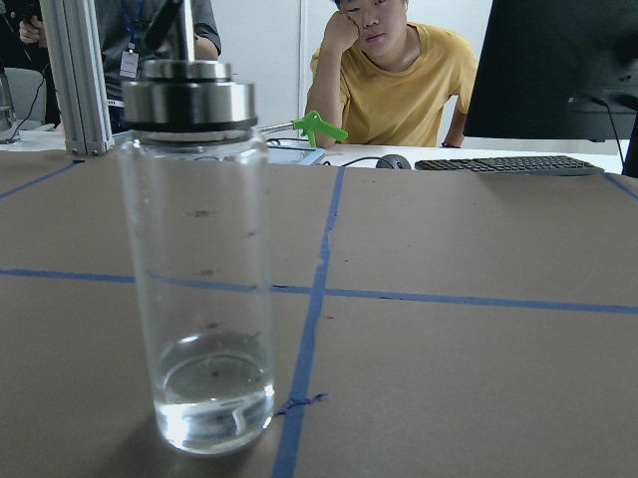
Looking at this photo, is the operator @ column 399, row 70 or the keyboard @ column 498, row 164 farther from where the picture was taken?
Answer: My answer is the operator.
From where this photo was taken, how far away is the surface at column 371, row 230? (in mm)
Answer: Roughly 486 millimetres.
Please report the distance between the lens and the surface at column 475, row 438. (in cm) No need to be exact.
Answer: Somewhere near 23 centimetres.
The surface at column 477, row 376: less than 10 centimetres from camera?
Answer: no
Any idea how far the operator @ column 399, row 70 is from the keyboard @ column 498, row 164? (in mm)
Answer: They're about 428 millimetres apart.
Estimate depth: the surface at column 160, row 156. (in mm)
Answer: About 165 millimetres.
